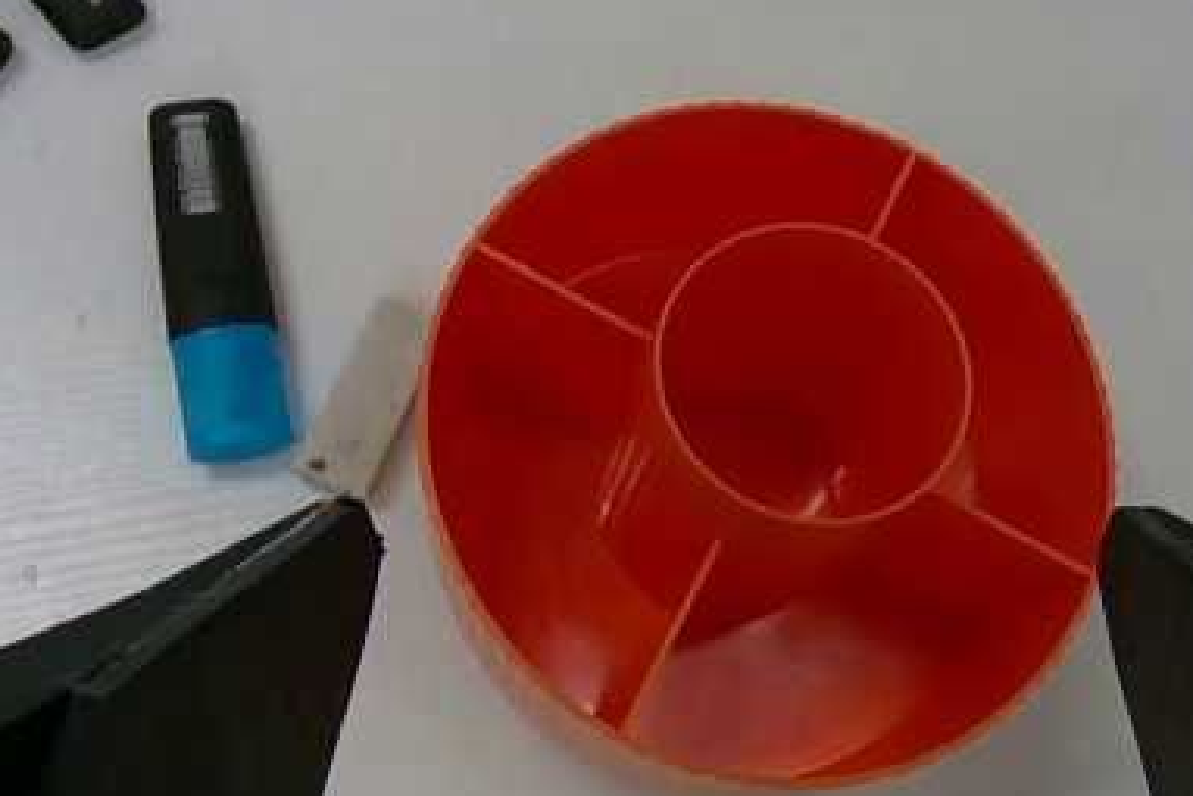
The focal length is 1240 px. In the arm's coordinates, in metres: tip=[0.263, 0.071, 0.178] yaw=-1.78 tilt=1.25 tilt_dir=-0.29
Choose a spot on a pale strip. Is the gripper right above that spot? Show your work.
Pale strip: at (370, 394)
Spot straight below the gripper: (595, 702)
Offset right in the picture: about -0.062 m
Offset up in the picture: about 0.077 m
Picture right, in the arm's axes = (cos(yaw), sin(yaw)) = (cos(-1.78), sin(-1.78)) = (-0.208, -0.978)
Picture up, in the arm's axes = (-sin(yaw), cos(yaw)) = (0.978, -0.208)
Move = offset right * picture right + offset up * picture up = -0.062 * (-0.208, -0.978) + 0.077 * (0.978, -0.208) = (0.088, 0.045) m
Goal = tip + move = (0.263, 0.071) + (0.088, 0.045) = (0.351, 0.116) m
Distance to move = sqrt(0.088^2 + 0.045^2) = 0.099 m
Lined up (within 0.02 m)? 0.099 >= 0.02, so no
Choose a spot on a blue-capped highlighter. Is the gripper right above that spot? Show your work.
Blue-capped highlighter: at (217, 270)
Spot straight below the gripper: (595, 702)
Offset right in the picture: about -0.104 m
Offset up in the picture: about 0.106 m
Picture right, in the arm's axes = (cos(yaw), sin(yaw)) = (cos(-1.78), sin(-1.78)) = (-0.208, -0.978)
Picture up, in the arm's axes = (-sin(yaw), cos(yaw)) = (0.978, -0.208)
Move = offset right * picture right + offset up * picture up = -0.104 * (-0.208, -0.978) + 0.106 * (0.978, -0.208) = (0.125, 0.080) m
Goal = tip + move = (0.263, 0.071) + (0.125, 0.080) = (0.388, 0.151) m
Distance to move = sqrt(0.125^2 + 0.080^2) = 0.148 m
Lined up (within 0.02 m)? 0.148 >= 0.02, so no
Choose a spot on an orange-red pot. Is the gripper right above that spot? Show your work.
Orange-red pot: at (994, 348)
Spot straight below the gripper: (595, 702)
Offset right in the picture: about 0.087 m
Offset up in the picture: about 0.078 m
Picture right, in the arm's axes = (cos(yaw), sin(yaw)) = (cos(-1.78), sin(-1.78)) = (-0.208, -0.978)
Picture up, in the arm's axes = (-sin(yaw), cos(yaw)) = (0.978, -0.208)
Move = offset right * picture right + offset up * picture up = 0.087 * (-0.208, -0.978) + 0.078 * (0.978, -0.208) = (0.058, -0.101) m
Goal = tip + move = (0.263, 0.071) + (0.058, -0.101) = (0.321, -0.030) m
Distance to move = sqrt(0.058^2 + (-0.101)^2) = 0.116 m
Lined up (within 0.02 m)? 0.116 >= 0.02, so no
